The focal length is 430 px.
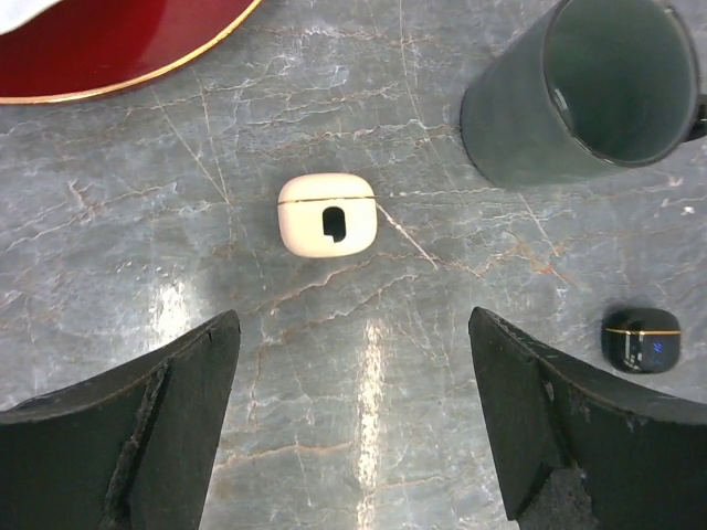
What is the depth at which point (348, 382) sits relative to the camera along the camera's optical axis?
0.252 meters

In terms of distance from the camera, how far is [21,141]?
212 mm

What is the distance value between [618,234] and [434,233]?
141 millimetres

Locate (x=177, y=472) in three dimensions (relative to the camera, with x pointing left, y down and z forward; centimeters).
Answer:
(4.2, 4.7, 9.8)

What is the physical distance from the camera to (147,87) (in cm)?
22.7

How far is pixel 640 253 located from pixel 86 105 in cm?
36.0

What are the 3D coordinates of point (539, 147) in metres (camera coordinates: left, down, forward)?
(-0.088, -0.058, 0.210)

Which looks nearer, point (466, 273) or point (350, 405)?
point (350, 405)

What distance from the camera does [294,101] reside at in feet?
0.810

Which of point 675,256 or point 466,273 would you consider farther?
point 675,256

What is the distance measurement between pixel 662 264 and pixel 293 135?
10.91 inches

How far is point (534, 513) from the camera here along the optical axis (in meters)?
0.095

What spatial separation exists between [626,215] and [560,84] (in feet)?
0.352

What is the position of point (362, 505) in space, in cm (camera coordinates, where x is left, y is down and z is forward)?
(-0.2, 14.0, 25.3)

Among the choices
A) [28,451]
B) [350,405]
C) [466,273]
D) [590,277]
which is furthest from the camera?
[590,277]

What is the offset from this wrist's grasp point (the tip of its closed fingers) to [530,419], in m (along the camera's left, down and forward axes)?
(-0.040, 0.016, -0.052)

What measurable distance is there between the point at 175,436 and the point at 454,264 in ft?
0.671

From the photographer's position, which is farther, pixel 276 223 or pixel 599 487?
pixel 276 223

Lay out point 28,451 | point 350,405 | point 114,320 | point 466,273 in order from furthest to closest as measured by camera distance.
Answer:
point 466,273 > point 350,405 > point 114,320 > point 28,451

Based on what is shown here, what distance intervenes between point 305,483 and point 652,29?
0.301 metres

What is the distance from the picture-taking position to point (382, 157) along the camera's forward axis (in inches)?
10.23

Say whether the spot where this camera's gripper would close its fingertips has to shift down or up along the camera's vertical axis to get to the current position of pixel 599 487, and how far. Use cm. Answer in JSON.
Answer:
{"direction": "down", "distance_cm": 1.7}

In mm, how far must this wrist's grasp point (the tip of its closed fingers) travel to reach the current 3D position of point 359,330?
107

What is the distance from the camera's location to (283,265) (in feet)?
0.800

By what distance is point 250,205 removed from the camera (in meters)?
0.240

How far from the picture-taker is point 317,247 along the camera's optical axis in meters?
0.227

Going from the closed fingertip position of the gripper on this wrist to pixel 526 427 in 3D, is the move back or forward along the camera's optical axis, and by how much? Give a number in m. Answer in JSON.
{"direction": "back", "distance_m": 0.049}
